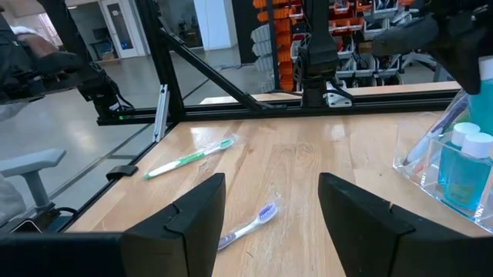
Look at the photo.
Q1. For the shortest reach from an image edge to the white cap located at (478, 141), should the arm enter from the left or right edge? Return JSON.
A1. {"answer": "right"}

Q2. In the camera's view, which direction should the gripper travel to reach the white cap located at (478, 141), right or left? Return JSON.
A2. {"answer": "right"}

